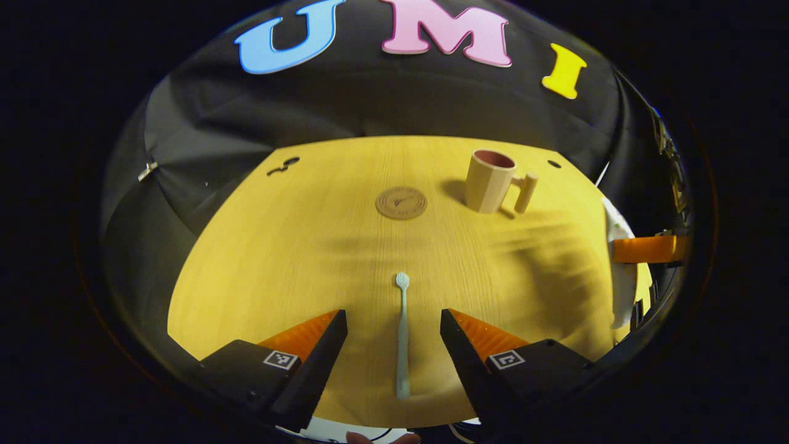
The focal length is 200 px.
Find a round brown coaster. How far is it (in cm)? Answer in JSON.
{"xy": [401, 203], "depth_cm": 35.9}
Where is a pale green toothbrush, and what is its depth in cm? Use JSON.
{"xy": [402, 333], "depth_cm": 19.2}
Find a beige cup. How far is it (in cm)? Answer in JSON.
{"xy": [490, 181], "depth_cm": 26.9}
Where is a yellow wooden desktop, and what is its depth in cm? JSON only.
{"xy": [296, 246], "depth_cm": 28.6}
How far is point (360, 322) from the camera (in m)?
0.206
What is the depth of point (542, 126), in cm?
46.5
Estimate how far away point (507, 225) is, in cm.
31.5
